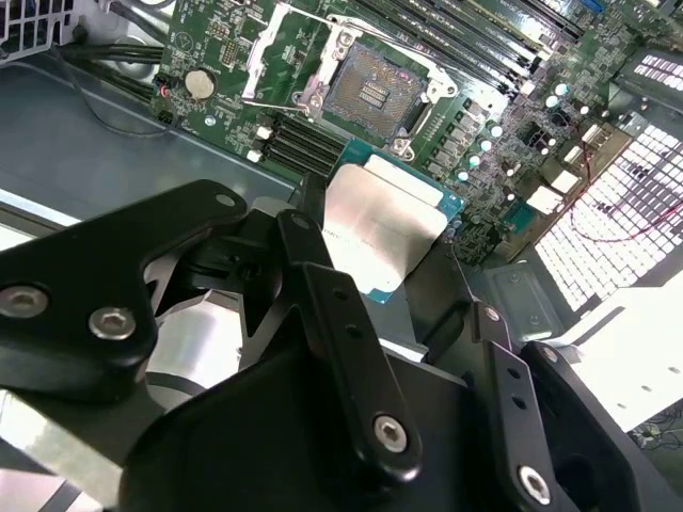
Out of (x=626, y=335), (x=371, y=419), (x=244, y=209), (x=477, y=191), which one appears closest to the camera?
(x=371, y=419)

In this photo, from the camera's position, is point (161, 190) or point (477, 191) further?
point (477, 191)

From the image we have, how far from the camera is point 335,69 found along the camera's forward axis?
0.291 meters

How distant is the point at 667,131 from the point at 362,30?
20.2cm

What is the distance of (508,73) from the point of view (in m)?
0.289

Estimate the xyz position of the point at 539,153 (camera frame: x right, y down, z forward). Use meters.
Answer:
(0.153, -0.077, 0.323)

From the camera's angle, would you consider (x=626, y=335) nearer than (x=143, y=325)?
No

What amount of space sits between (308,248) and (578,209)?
0.270 m

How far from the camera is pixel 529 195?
0.317 m

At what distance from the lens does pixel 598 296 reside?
258mm

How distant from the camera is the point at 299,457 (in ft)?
0.202

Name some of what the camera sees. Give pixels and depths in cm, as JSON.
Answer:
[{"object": "cpu", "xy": [390, 213], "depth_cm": 14.4}, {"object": "green motherboard", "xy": [213, 38], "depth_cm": 28.5}]

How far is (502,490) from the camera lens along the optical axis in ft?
0.207

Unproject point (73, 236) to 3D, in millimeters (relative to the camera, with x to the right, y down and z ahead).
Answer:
(-48, -3, 76)

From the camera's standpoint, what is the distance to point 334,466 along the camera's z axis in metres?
0.062

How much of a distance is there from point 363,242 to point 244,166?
0.211 meters

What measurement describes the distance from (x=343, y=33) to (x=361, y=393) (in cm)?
26.8

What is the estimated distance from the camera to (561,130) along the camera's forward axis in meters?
0.310
